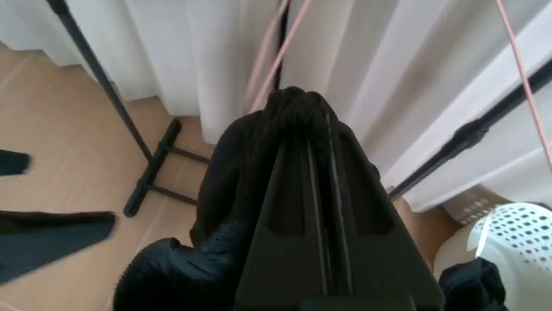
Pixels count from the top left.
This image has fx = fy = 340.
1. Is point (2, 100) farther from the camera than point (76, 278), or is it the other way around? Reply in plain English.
Point (2, 100) is further away.
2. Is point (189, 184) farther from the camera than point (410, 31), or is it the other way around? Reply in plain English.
Point (189, 184) is further away.
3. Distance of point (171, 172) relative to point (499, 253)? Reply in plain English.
About 1.23 m apart.
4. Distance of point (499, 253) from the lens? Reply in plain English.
It's roughly 1.21 m from the lens.
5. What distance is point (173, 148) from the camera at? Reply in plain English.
Approximately 1.32 m.
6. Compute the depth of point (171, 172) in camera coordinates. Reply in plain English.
1.29 m, roughly.
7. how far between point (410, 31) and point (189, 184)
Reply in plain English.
Close to 0.93 m.
